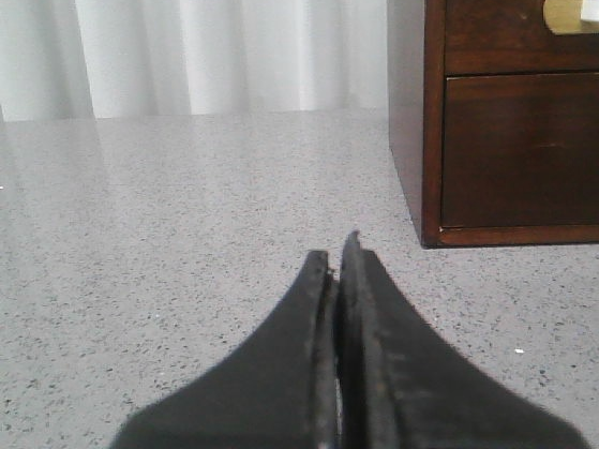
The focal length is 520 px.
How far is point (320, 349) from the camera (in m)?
0.077
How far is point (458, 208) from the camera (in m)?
0.340
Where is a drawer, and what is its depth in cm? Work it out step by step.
Position in the image: (580, 148)
Edge pixels: (562, 74), (564, 226)
Span in pixels = √((564 - 562)² + (226 - 74)²) = 152 px
Actual span ≈ 9.8 cm
Depth = focal length · actual span / span in pixels = 520 · 9.8 / 152 = 33.5 cm
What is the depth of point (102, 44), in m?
0.731
